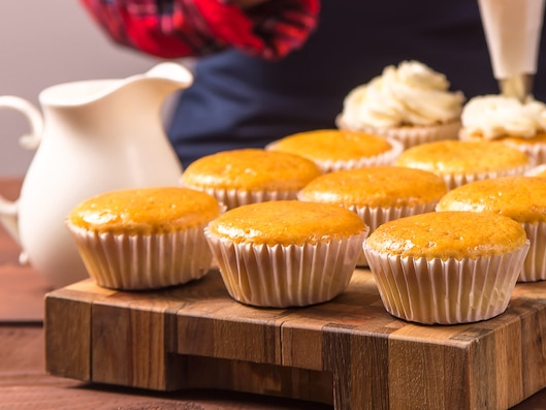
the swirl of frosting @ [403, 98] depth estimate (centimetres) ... 94
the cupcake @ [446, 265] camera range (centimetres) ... 67
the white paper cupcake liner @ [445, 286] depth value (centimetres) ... 67
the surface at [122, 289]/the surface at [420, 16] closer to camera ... surface at [122, 289]
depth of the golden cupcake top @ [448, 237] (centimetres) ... 68
